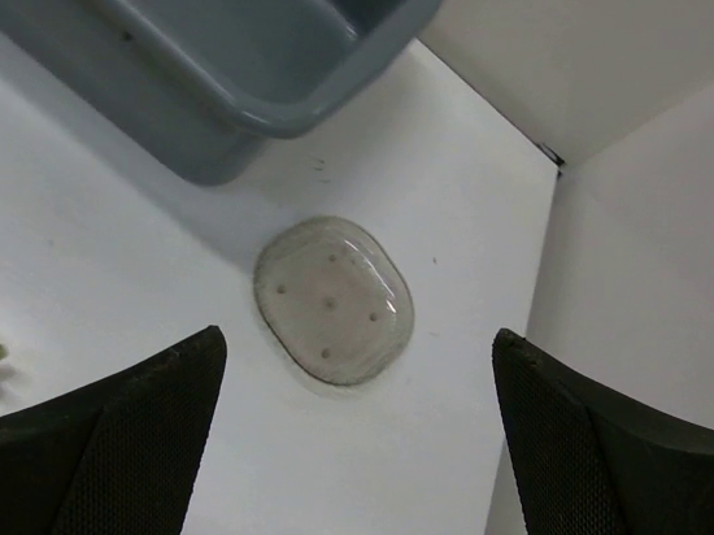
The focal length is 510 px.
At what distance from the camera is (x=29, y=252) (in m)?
0.343

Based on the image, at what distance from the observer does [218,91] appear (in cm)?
29.3

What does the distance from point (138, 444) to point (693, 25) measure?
0.698 metres

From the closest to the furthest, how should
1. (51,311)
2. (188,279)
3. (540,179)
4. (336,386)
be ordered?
(51,311) < (188,279) < (336,386) < (540,179)

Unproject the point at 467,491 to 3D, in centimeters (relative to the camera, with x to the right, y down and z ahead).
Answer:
(9.8, 19.9, 44.3)

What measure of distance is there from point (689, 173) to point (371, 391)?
16.25 inches

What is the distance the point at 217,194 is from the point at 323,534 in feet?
0.916

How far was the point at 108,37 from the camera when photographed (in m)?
0.323

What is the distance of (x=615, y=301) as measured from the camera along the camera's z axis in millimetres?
508

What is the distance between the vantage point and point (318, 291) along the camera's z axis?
17.45 inches

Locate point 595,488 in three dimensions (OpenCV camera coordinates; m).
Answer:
(0.037, 0.034, 0.077)

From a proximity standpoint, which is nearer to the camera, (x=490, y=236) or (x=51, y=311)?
(x=51, y=311)

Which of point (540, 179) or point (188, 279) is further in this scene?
point (540, 179)

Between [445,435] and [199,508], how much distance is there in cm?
21.9

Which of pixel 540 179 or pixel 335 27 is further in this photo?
pixel 540 179

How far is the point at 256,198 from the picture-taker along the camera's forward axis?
44.9 cm

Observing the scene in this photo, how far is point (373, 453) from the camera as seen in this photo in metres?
0.413

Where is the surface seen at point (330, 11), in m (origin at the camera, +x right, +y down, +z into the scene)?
(-0.031, -0.297, 0.592)

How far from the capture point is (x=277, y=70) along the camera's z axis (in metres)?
0.516

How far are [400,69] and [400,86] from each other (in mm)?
28

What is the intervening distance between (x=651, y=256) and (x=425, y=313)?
240mm

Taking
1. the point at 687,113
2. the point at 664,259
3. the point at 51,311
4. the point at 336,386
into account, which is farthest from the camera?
the point at 687,113

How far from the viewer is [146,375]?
0.105 m
